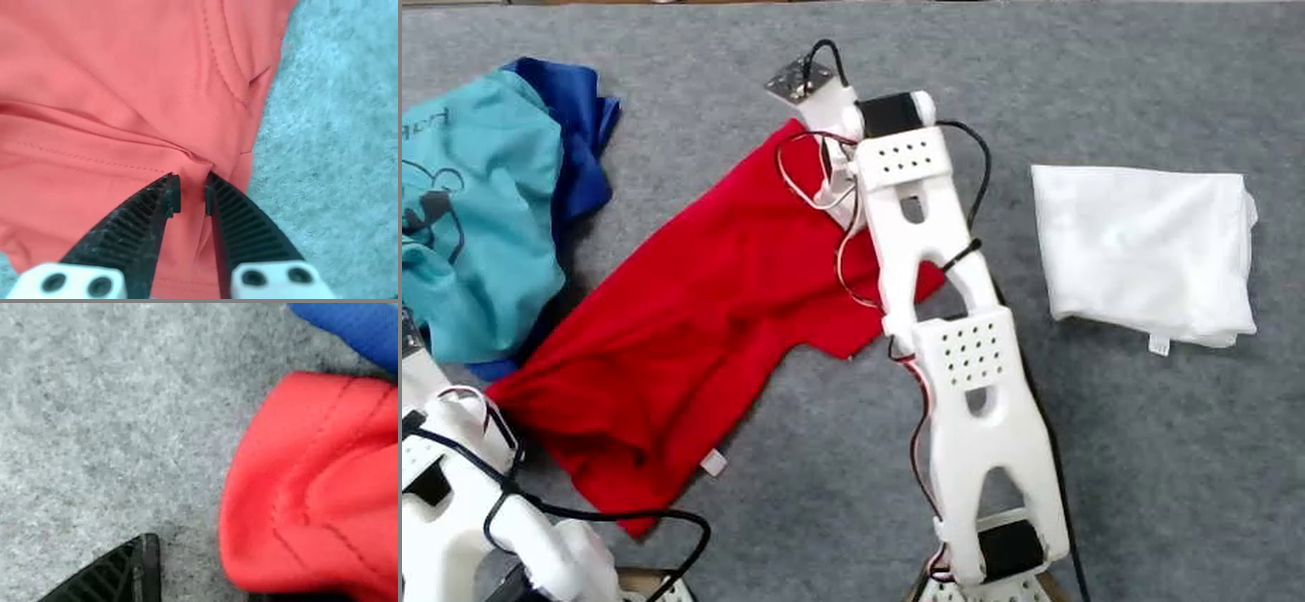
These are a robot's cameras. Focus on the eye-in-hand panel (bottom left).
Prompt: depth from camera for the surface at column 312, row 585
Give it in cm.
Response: approximately 10.1 centimeters

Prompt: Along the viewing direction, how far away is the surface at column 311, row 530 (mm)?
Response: approximately 99 millimeters

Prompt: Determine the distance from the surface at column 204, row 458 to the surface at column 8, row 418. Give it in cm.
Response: approximately 4.4 centimeters

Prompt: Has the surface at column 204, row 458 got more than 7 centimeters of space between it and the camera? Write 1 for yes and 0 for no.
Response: 1

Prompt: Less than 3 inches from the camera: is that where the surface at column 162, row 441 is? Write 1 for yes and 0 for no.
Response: 0

